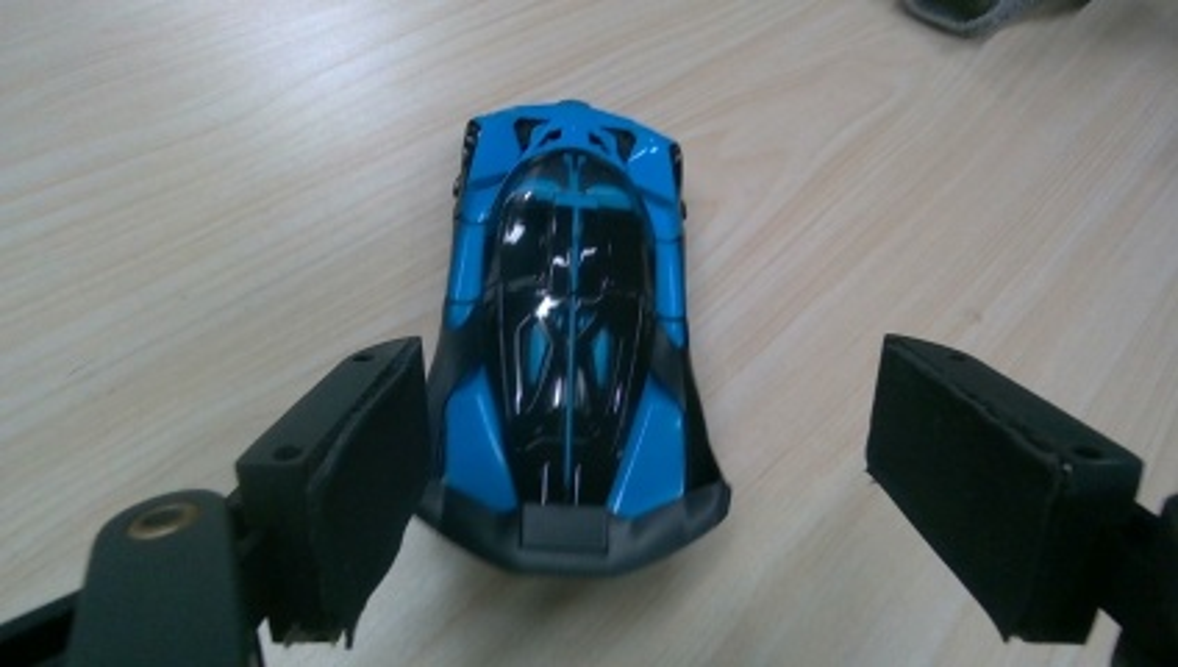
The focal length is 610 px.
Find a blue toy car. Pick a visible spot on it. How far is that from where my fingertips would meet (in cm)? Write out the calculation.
Where the fingertips would meet: at (640, 373), depth ~ 11.4 cm
Blue toy car: at (579, 487), depth ~ 12.7 cm
Forward = object depth - fingertip depth = 12.7 - 11.4 = 1.3 cm
Right of the fingertips ~ -1.2 cm
Down from the fingertips ~ 2.5 cm
Straight-line distance = sqrt(forward**2 + right**2 + down**2) = sqrt(1.3**2 + (-1.2)**2 + 2.5**2) = 3.1 cm
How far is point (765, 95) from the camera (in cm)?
24.4
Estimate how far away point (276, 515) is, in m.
0.064
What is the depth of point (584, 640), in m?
0.138
